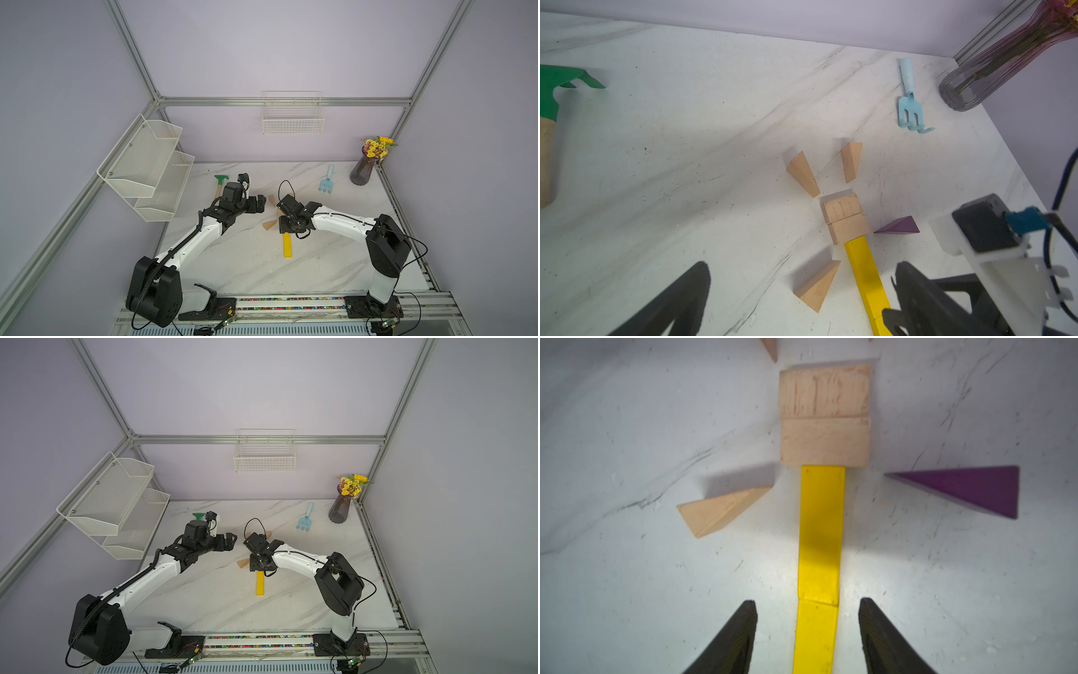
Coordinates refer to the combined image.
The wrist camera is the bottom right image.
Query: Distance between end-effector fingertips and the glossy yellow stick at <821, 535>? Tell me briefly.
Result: roughly 1.9 in
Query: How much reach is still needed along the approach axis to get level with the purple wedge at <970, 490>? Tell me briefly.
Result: Around 1.2 in to go.
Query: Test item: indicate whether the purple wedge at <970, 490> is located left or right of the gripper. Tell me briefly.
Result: Right.
